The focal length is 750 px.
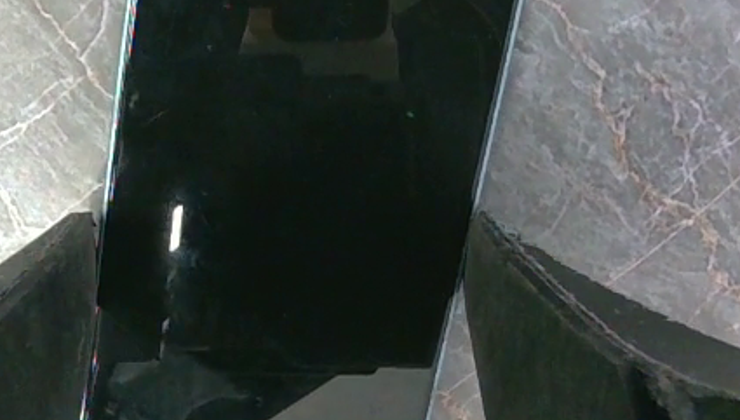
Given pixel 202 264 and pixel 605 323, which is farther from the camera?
pixel 202 264

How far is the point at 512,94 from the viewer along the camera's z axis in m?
0.149

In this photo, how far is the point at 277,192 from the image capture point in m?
0.147

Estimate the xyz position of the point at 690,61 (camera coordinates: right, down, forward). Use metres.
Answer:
(0.061, -0.029, 0.149)

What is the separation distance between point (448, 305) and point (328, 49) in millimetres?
58

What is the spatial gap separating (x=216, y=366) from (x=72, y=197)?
0.046m

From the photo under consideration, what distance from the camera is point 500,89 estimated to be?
0.147 m

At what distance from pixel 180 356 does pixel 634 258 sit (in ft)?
0.314

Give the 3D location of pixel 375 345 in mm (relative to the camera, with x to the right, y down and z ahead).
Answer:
(1, 28, 160)

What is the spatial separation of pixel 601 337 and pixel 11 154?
116 mm

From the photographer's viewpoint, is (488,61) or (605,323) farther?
(488,61)

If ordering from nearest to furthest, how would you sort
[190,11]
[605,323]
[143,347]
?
[605,323] < [190,11] < [143,347]

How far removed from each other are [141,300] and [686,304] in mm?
113

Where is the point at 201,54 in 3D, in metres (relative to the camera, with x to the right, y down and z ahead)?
(-0.032, -0.029, 0.137)

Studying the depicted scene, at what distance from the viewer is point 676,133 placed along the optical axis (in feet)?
0.505

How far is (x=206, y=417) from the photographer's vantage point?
162mm

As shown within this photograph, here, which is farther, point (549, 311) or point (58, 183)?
point (58, 183)

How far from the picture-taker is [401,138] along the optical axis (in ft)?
0.481

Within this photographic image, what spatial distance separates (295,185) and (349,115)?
1.7 cm

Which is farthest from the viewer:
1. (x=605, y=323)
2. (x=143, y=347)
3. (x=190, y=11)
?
(x=143, y=347)

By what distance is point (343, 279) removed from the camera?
0.508 ft

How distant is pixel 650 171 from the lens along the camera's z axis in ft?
0.512

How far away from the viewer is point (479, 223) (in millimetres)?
140
